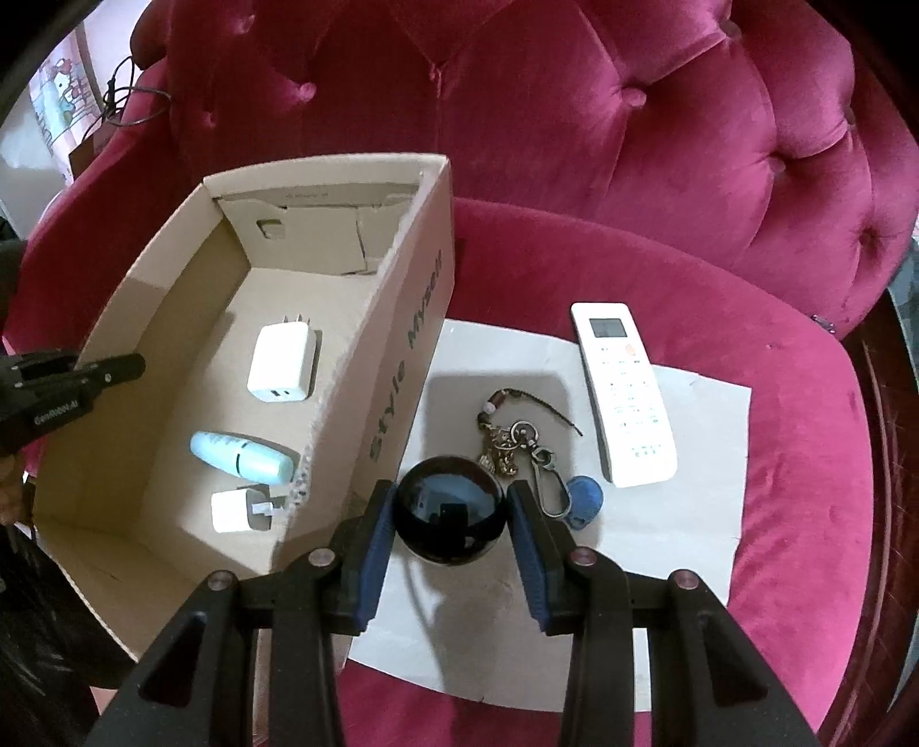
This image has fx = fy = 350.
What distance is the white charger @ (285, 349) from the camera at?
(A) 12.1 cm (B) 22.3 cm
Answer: B
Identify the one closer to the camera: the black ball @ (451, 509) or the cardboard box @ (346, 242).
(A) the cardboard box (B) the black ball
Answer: B
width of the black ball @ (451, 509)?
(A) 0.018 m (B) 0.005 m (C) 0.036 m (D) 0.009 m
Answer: C
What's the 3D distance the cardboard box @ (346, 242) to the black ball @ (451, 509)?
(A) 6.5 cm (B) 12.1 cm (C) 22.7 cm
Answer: C
